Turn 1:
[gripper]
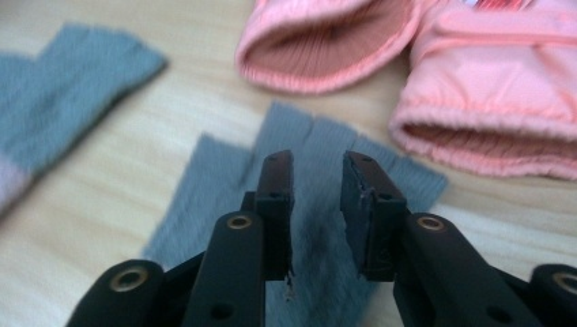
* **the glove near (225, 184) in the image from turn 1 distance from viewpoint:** 14.5 centimeters
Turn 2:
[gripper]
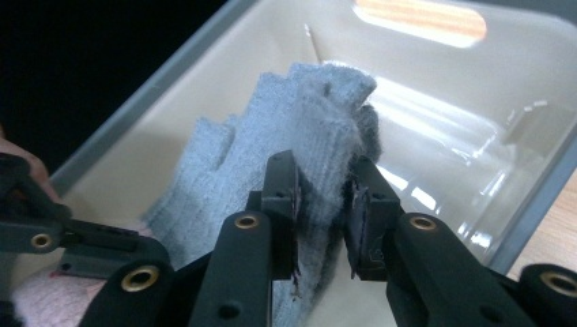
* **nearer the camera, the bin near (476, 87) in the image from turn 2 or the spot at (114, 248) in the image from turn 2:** the spot at (114, 248) in the image from turn 2
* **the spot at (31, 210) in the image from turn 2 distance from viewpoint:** 9.8 centimeters
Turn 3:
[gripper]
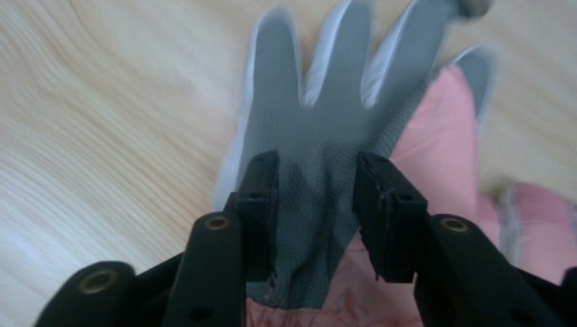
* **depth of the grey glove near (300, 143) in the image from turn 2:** 9.7 centimeters
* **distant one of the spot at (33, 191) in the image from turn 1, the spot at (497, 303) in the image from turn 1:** the spot at (33, 191) in the image from turn 1
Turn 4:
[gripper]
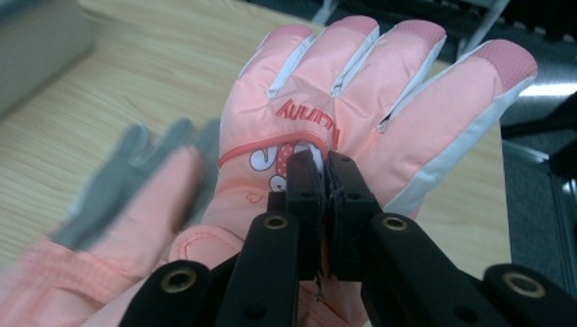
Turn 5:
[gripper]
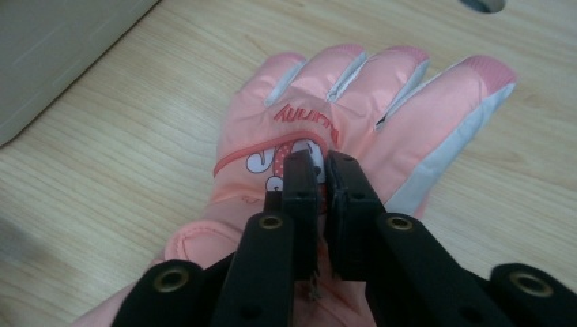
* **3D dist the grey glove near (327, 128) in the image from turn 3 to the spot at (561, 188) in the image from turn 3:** 14.9 centimeters
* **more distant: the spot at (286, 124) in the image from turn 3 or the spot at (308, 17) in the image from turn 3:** the spot at (308, 17) in the image from turn 3
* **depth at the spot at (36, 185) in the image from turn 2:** 10.0 centimeters
